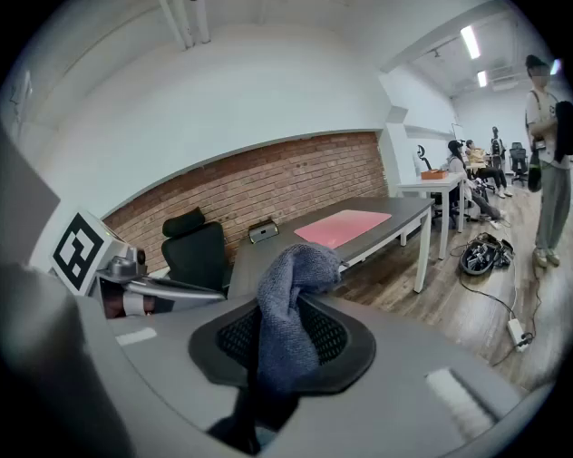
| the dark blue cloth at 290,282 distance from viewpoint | 0.096 meters |
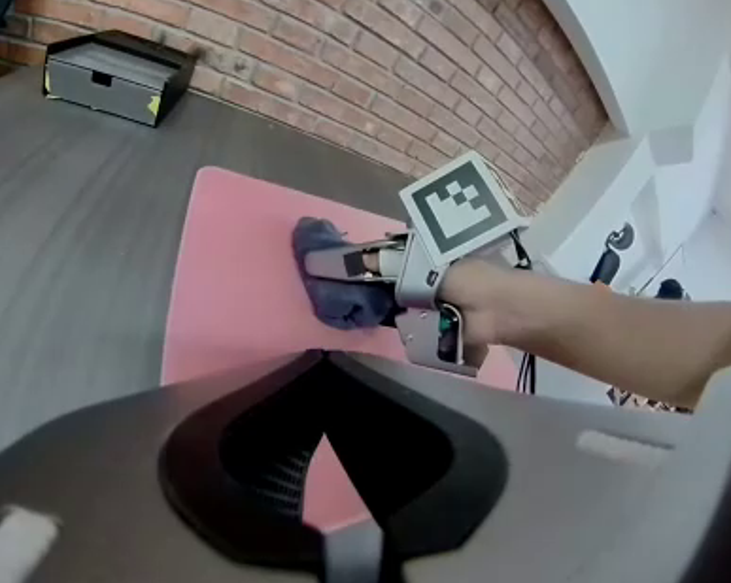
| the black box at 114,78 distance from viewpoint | 0.225 meters |
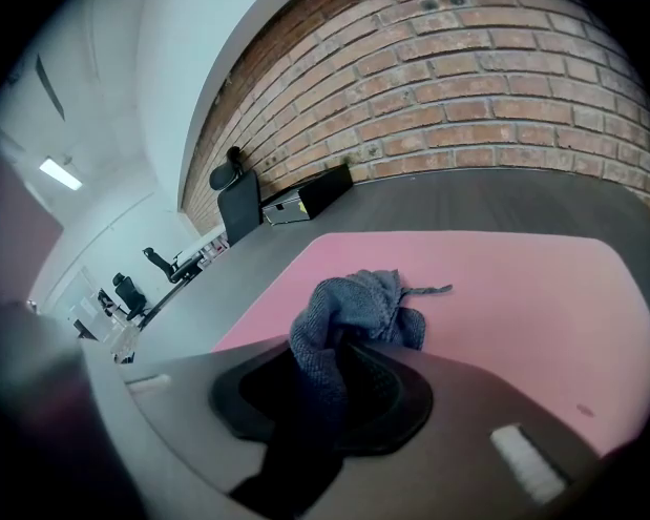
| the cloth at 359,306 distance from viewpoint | 0.103 meters |
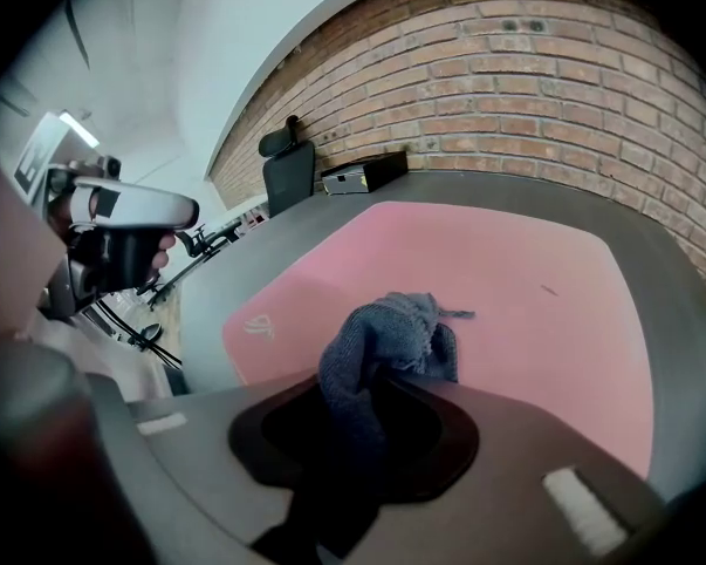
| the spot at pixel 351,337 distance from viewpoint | 0.099 meters |
